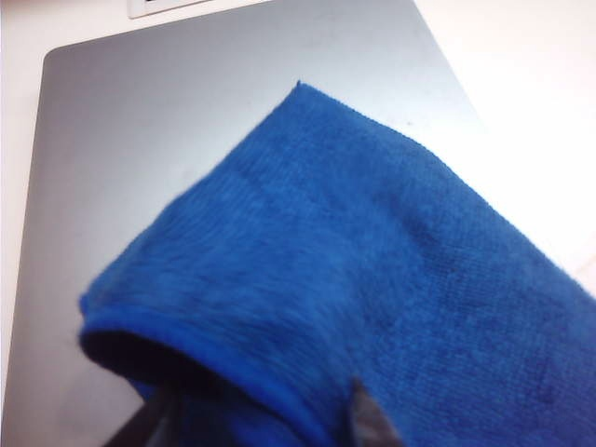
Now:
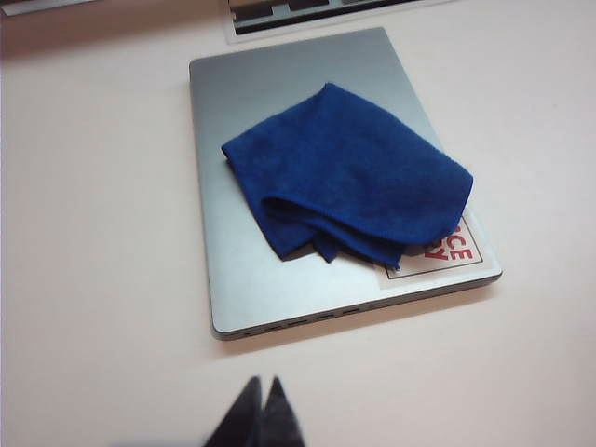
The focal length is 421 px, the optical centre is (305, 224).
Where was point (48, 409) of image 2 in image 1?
out of view
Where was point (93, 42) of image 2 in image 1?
out of view
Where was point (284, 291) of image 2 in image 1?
out of view
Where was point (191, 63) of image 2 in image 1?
[47, 56]
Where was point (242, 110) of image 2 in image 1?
[127, 146]
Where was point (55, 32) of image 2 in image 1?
out of view
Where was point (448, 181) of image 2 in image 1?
out of view
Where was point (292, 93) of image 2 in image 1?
[228, 106]
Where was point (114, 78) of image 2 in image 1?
out of view
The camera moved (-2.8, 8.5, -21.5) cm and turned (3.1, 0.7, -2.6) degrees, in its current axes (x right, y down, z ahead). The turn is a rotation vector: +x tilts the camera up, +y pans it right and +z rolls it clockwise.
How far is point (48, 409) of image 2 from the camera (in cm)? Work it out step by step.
Match in image 1: out of view, so can't triangulate
Depth ≈ 31.3 cm
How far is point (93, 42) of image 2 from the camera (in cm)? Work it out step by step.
Match in image 1: out of view, so can't triangulate
Depth ≈ 54.6 cm
